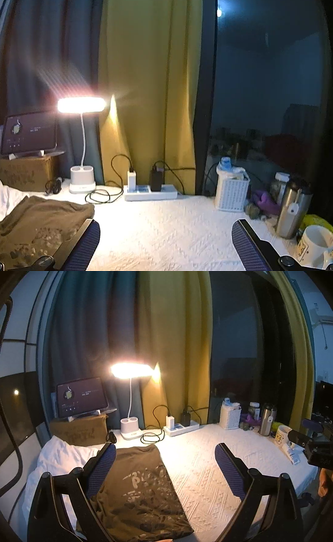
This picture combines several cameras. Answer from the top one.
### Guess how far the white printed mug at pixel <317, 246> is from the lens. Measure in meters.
Roughly 0.257 meters

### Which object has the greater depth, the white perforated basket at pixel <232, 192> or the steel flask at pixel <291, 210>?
The white perforated basket

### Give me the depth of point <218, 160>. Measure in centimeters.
Roughly 65.9 centimeters

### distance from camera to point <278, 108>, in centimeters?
Roughly 67.1 centimeters

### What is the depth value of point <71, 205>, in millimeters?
Roughly 498 millimeters

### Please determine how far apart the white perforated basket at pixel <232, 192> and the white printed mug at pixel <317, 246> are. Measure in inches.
Roughly 12.5 inches

